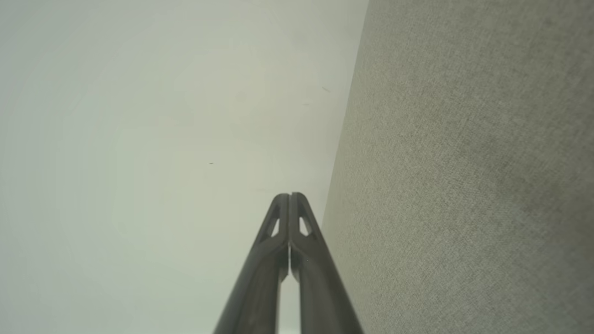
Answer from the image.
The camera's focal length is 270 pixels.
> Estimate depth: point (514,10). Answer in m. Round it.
~0.14m.
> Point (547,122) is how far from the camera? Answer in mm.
~120mm.
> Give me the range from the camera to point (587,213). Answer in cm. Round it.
~10cm.
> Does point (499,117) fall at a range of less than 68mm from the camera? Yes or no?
No.
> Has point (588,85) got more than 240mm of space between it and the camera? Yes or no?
No.
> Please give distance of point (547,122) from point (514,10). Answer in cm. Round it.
~6cm.
